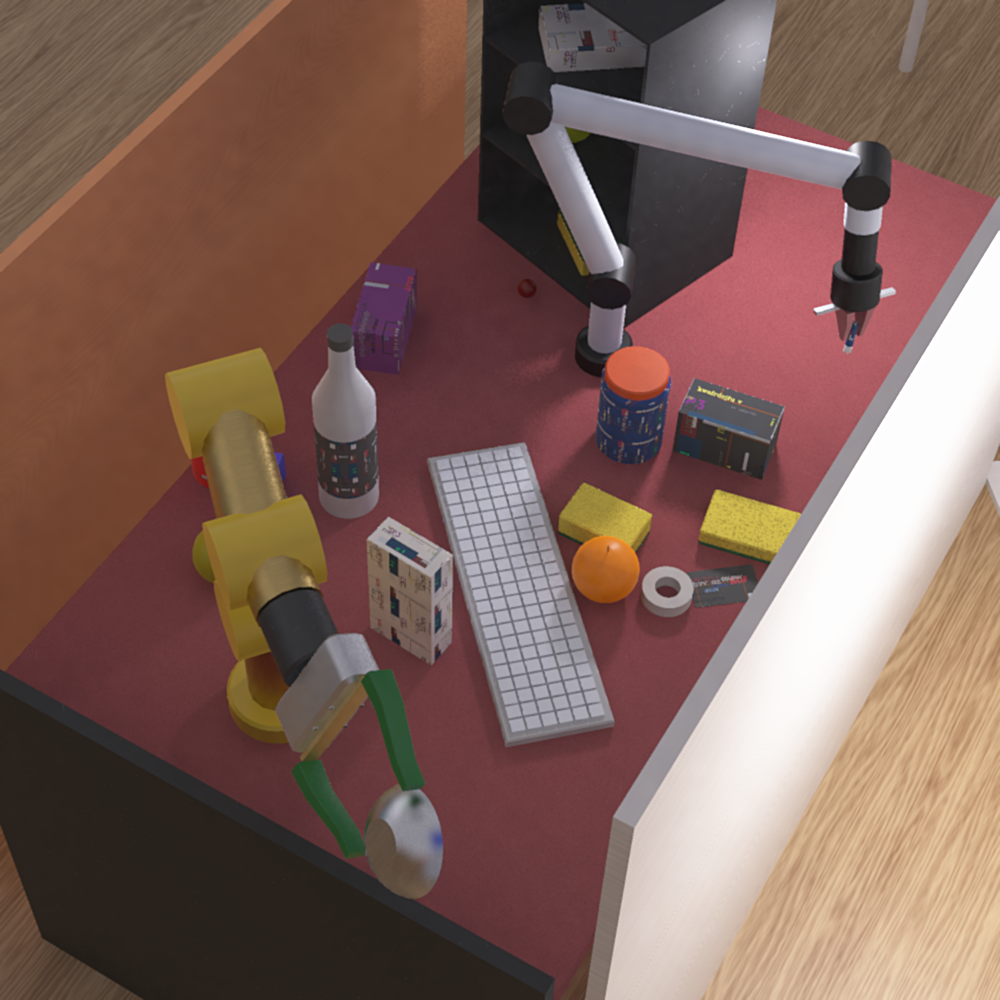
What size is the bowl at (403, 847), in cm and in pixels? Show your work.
Real size ≈ 9.4 cm
Opposite edges: (403, 791), (403, 896)
Size in pixels = 896 − 791 = 105 px
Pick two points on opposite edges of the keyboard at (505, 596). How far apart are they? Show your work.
Real size ≈ 13.0 cm
Opposite edges: (467, 607), (568, 579)
Size in pixels = √((568 − 467)² + (607 − 579)²) = 105 px
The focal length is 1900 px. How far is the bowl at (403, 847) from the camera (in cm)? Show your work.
Distance = focal length × real size / size in pixels = 1900 × 9.4 / 105 = 170.1 cm
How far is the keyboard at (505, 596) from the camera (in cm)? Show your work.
Distance = focal length × real size / size in pixels = 1900 × 13.0 / 105 = 235.2 cm
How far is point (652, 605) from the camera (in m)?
2.319
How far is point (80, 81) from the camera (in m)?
3.835
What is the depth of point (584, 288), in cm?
266.1
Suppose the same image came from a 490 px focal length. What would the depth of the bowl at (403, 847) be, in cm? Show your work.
Distance = focal length × real size / size in pixels = 490 × 9.4 / 105 = 43.9 cm
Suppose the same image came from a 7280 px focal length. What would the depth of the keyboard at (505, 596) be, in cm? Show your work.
Distance = focal length × real size / size in pixels = 7280 × 13.0 / 105 = 901.3 cm
